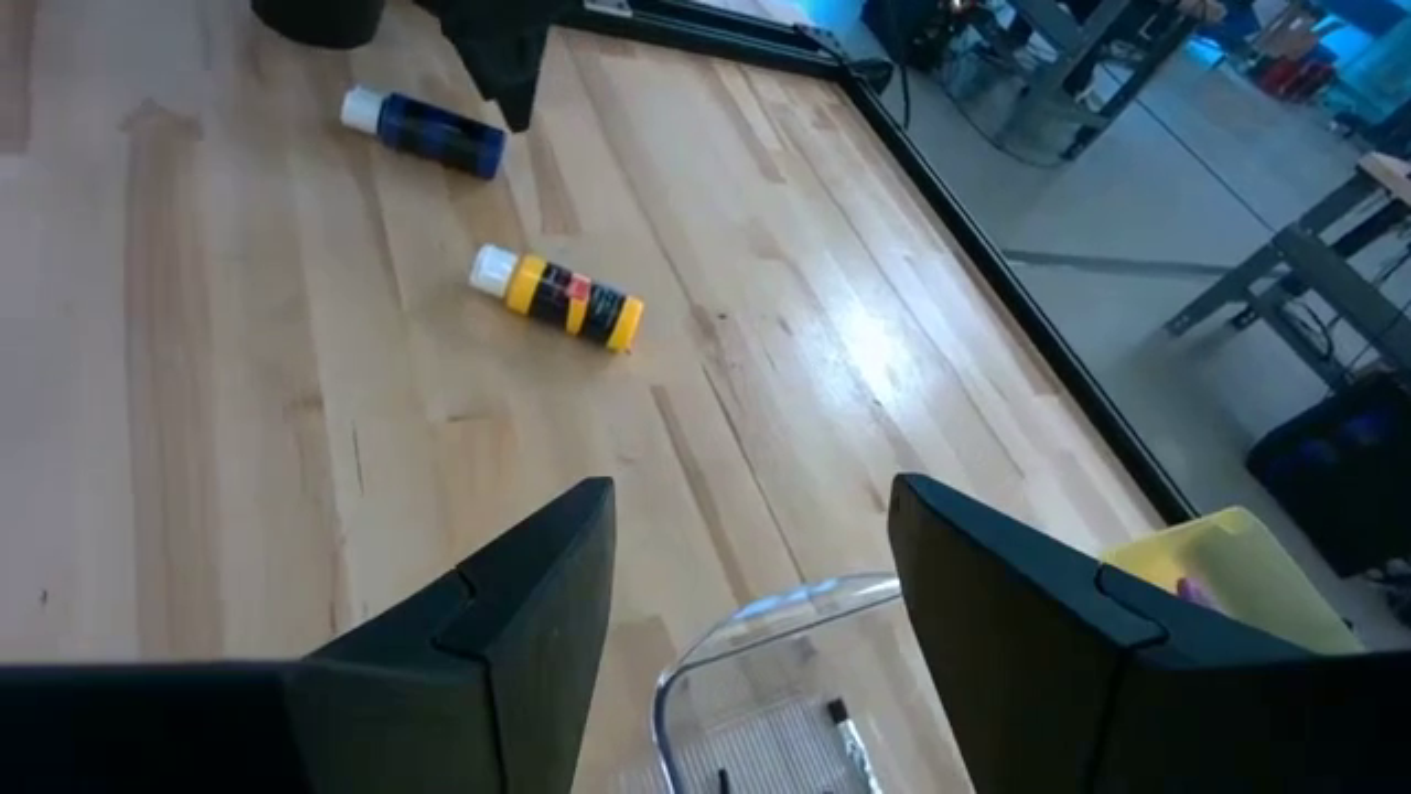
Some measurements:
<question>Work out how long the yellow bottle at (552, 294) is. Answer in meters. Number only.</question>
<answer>0.098</answer>
